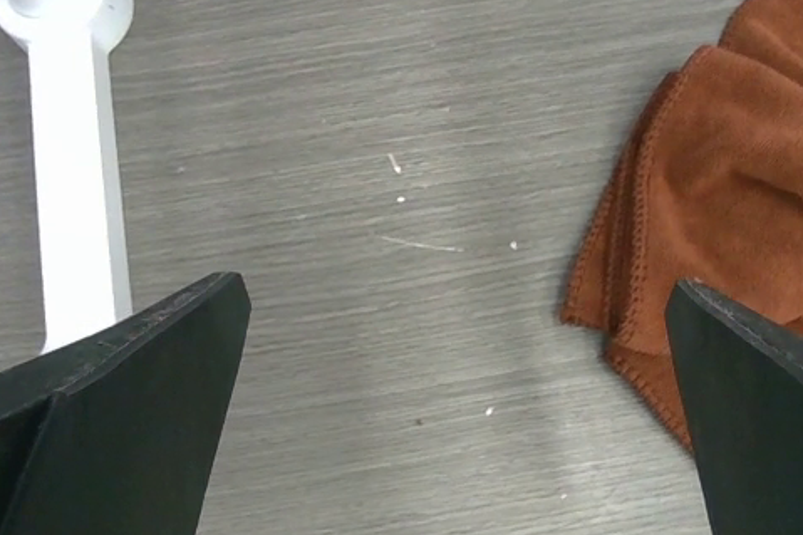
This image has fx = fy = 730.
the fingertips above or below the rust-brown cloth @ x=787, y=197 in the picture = Below.
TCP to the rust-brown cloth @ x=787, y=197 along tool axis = 10.4 cm.
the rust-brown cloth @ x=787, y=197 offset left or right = Right: 12.9 cm.
